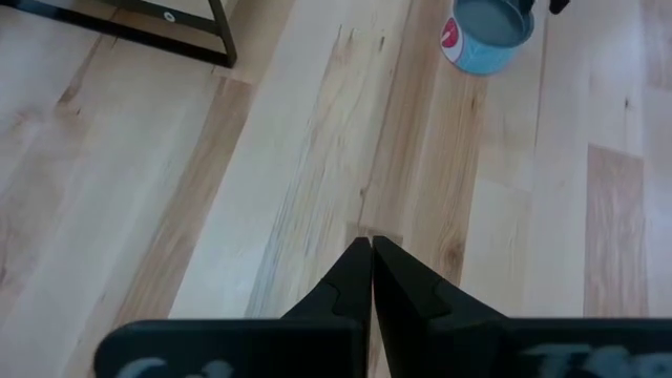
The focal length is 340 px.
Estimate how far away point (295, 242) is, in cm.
22.7
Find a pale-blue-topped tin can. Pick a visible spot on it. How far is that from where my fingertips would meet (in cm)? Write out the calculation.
Where the fingertips would meet: at (371, 251), depth ≈ 11.0 cm
Pale-blue-topped tin can: at (488, 26), depth ≈ 26.1 cm
Ahead = object depth - fingertip depth = 26.1 - 11.0 = 15.1 cm
Right of the fingertips ≈ 10.5 cm
Down from the fingertips ≈ -14.7 cm
Total distance = sqrt(ahead^2 + right^2 + down^2) = sqrt(15.1^2 + 10.5^2 + (-14.7)^2) = 23.5 cm
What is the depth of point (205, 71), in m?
0.261
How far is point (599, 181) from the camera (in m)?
0.262
